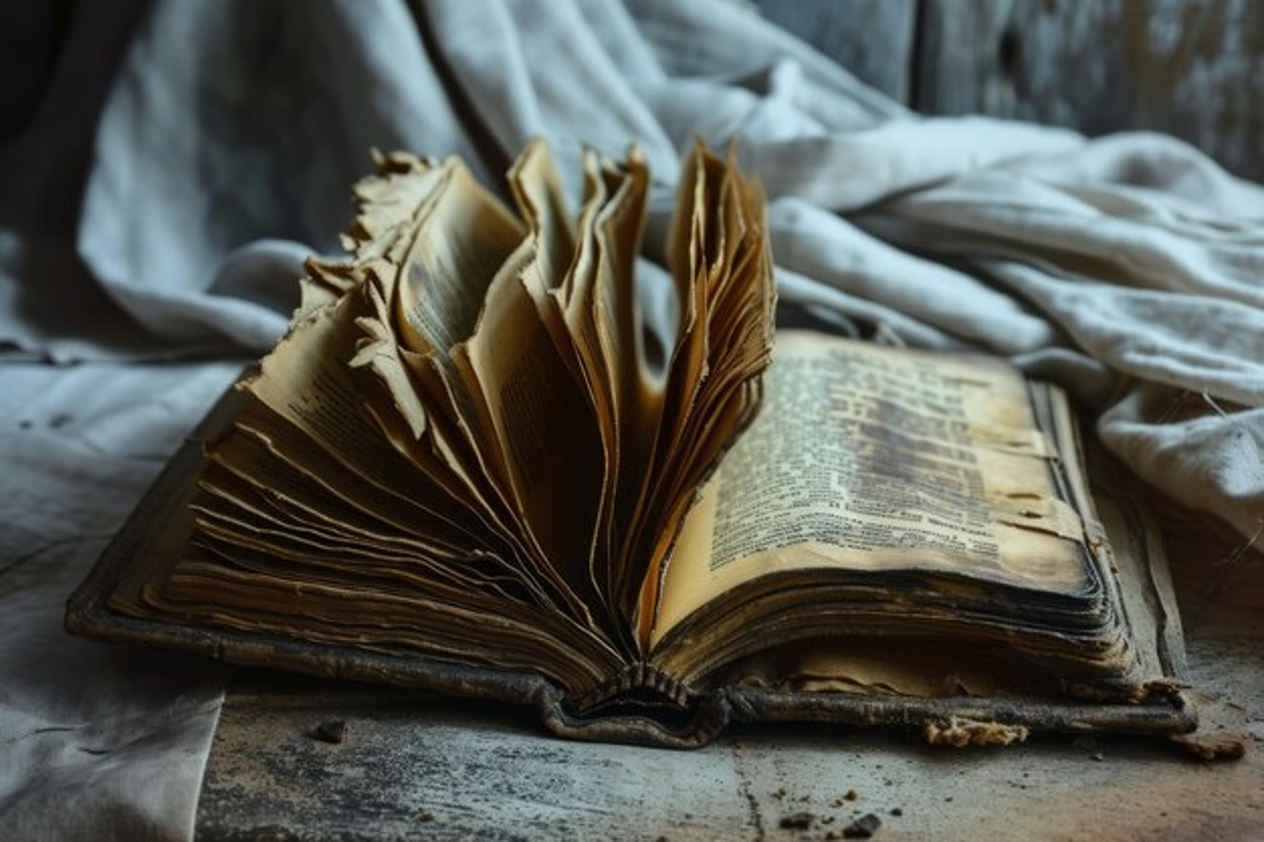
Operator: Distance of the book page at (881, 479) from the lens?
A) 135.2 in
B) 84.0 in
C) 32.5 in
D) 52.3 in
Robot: C
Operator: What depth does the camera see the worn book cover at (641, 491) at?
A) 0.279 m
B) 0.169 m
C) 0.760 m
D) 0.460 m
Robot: C
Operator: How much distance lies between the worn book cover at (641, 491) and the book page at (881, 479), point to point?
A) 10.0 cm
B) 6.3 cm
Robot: A
